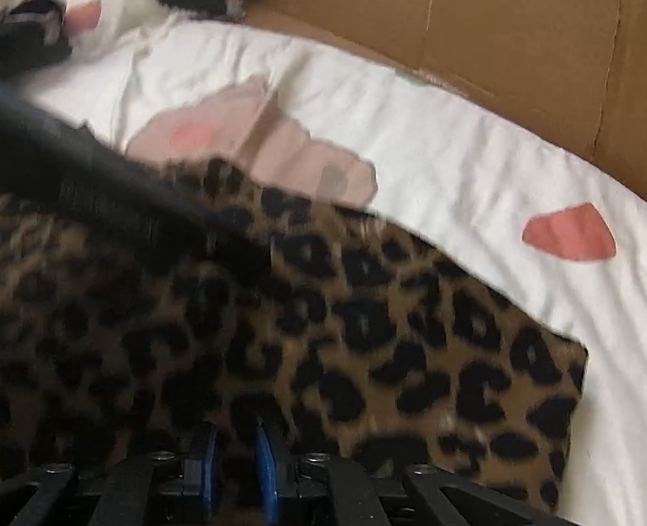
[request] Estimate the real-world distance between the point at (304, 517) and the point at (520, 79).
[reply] 16.9 inches
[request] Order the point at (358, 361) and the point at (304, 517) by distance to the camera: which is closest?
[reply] The point at (304, 517)
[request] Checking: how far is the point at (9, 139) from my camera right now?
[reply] 4.0 inches
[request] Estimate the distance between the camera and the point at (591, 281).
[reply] 10.5 inches
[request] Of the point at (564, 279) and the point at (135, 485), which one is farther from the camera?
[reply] The point at (564, 279)
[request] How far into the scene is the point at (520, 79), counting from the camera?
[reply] 15.9 inches
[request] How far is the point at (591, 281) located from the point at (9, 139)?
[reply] 11.6 inches
